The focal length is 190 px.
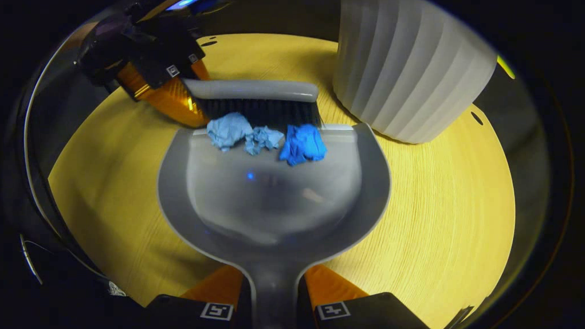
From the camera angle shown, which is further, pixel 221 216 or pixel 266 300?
pixel 221 216

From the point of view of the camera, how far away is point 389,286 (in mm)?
112

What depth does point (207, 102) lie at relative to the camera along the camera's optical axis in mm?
155

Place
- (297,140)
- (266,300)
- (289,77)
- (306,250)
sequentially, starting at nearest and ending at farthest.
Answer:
1. (266,300)
2. (306,250)
3. (297,140)
4. (289,77)

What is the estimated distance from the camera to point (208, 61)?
1.050 feet

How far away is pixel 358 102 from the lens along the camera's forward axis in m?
0.193

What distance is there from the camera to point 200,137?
184 millimetres

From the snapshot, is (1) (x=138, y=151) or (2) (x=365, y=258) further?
(1) (x=138, y=151)

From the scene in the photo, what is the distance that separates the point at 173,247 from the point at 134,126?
9.14 inches

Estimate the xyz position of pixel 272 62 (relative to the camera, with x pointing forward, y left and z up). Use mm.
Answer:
(304, 32, 225)

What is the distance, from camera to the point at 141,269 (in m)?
0.103

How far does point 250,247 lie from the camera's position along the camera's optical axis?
0.129 metres

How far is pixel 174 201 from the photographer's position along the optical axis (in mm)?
129

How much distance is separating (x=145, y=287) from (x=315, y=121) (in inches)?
10.12

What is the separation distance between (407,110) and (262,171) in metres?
0.165

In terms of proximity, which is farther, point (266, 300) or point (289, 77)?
point (289, 77)

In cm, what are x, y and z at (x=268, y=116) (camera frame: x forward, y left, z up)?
(17.0, 2.2, 5.3)

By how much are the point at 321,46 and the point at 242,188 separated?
0.456 m

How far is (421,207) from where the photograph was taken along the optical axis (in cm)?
15.6

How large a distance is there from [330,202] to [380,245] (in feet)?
0.217

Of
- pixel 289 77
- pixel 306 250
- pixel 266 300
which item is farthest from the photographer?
pixel 289 77

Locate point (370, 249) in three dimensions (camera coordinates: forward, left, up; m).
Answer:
(0.133, -0.071, -0.081)

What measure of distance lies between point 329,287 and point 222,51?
0.523 metres
